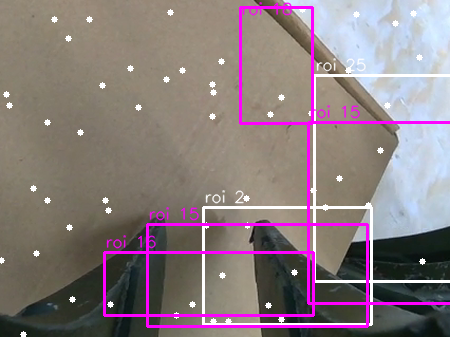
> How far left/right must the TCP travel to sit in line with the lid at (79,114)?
left by 0.048 m
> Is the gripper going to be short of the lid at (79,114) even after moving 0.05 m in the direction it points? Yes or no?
no
